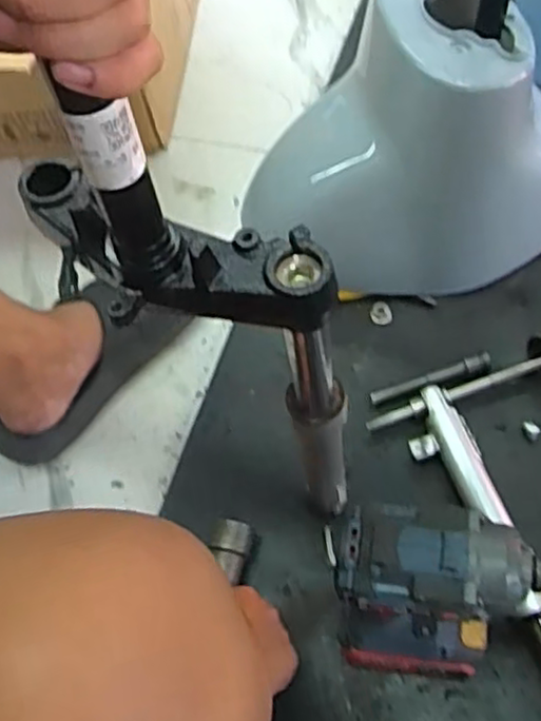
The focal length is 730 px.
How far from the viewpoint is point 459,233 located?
2.489 feet

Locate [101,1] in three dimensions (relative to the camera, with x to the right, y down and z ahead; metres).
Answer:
(-0.055, -0.118, 0.253)

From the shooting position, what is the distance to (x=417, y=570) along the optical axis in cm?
40.9

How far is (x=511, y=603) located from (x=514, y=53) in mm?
484

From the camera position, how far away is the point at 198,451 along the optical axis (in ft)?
2.560

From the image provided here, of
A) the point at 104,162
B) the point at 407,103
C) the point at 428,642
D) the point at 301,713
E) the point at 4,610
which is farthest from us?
the point at 407,103

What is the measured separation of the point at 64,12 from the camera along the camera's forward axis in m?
0.250

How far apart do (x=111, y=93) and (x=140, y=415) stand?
21.93 inches

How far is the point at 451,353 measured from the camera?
2.517 ft

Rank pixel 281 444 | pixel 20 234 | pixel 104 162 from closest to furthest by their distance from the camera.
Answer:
pixel 104 162 → pixel 281 444 → pixel 20 234

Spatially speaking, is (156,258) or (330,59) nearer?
(156,258)

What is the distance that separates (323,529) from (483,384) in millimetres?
220

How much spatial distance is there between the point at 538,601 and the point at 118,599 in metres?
0.459

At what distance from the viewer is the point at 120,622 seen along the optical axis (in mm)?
249

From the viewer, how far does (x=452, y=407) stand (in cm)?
71.6

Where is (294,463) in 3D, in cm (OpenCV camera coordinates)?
(2.7, 10.9, 75.1)

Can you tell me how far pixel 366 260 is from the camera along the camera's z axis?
796 millimetres

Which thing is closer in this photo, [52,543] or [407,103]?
[52,543]

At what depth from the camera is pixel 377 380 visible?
76.7 cm

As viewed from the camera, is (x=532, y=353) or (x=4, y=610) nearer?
(x=4, y=610)

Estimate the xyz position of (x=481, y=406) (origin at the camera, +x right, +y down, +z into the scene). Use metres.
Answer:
(0.220, 0.050, 0.739)

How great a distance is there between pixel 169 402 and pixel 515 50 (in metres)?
0.489

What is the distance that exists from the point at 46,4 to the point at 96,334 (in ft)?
1.773
